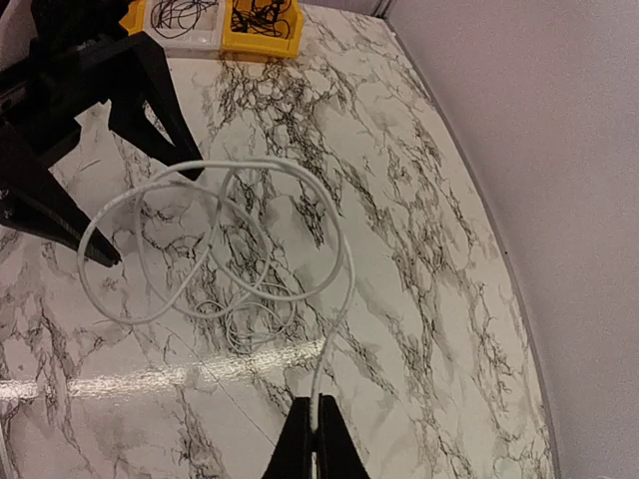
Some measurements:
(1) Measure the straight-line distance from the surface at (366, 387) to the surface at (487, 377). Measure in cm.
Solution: 19.3 centimeters
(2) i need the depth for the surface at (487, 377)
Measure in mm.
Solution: 407 millimeters
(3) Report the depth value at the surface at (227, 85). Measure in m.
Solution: 0.458 meters
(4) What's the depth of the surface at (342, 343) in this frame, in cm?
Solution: 36.4 centimeters
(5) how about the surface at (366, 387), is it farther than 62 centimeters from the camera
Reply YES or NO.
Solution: NO
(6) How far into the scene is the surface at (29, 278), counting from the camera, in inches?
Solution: 10.8 inches
